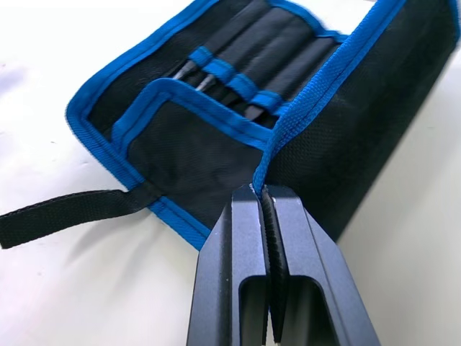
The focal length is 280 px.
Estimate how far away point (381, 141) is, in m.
0.14
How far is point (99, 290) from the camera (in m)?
0.14
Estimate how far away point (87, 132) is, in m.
0.15
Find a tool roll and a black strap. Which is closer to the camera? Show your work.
Tool roll: at (242, 93), depth ≈ 16.4 cm
Black strap: at (36, 221), depth ≈ 12.0 cm
Depths: 12.0 < 16.4
Closer: black strap
